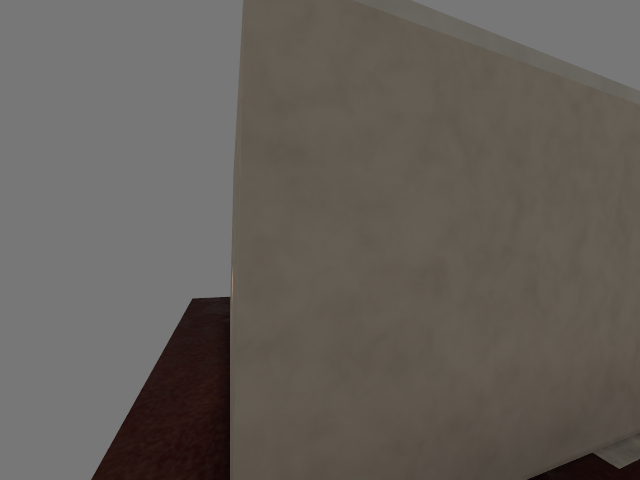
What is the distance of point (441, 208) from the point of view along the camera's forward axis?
1.369 metres

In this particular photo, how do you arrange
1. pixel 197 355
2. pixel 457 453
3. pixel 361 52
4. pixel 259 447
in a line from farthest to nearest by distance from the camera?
pixel 197 355, pixel 457 453, pixel 361 52, pixel 259 447

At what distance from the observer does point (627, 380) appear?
6.656ft

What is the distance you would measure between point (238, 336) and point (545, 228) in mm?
1925

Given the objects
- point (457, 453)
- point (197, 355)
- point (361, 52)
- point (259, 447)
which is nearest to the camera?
point (259, 447)

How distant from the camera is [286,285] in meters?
1.108

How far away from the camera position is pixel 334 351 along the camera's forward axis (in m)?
1.192

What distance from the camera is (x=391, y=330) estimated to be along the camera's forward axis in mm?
1291

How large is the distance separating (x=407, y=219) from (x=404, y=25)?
37.09 inches

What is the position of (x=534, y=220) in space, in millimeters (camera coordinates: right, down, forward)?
(1338, -122, 1612)

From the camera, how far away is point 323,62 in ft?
3.705

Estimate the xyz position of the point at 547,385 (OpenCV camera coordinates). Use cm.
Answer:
(150.3, 96.1, 170.7)

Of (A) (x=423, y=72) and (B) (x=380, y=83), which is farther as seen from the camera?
(A) (x=423, y=72)

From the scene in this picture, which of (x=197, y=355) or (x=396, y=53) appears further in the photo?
(x=197, y=355)

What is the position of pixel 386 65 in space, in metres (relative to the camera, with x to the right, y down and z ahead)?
(0.317, -0.832, 1.232)

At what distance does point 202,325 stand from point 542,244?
14.409ft

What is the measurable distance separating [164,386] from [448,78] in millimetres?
3379

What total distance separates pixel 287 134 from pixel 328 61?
0.386 meters

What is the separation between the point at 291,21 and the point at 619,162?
2.479 meters

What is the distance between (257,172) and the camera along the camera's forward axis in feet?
3.454

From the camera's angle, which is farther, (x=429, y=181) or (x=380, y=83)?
(x=429, y=181)

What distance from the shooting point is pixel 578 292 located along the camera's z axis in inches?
70.24

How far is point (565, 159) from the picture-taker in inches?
66.58
